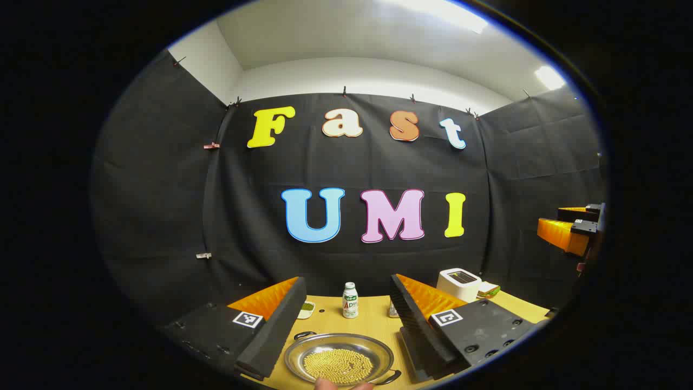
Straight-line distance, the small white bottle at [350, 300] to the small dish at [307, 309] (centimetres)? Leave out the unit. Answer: 22.0
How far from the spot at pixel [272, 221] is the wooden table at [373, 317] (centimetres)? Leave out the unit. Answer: 73.6
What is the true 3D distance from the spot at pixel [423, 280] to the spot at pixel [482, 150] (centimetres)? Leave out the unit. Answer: 110.8
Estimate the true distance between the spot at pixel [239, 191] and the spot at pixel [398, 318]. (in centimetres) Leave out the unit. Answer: 106.6
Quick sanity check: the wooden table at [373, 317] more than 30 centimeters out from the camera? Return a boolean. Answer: True
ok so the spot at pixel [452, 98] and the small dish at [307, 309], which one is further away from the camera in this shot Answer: spot at pixel [452, 98]
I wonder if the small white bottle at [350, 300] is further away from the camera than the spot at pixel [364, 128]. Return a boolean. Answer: False
